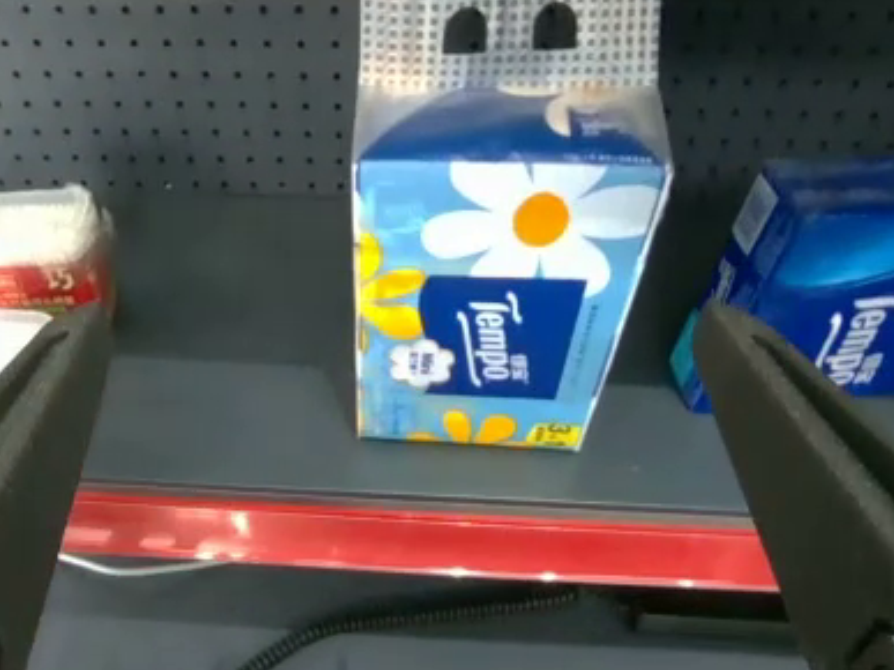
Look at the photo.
Q: To pan the camera from the tissue multipack toward the blue flowered tissue pack, which way should it turn, left or right?
A: left
Q: Suppose you tipped the photo onto its side so its top edge faced right. Which of the blue flowered tissue pack or the tissue multipack would sit nearer the right edge?
A: the blue flowered tissue pack
Q: If this photo were mirrored left-to-right, would the tissue multipack then appear to the left of the blue flowered tissue pack?
A: yes
Q: Trimming the image upward from its lower edge, which of the tissue multipack or the blue flowered tissue pack is the last to be trimmed off?
A: the blue flowered tissue pack
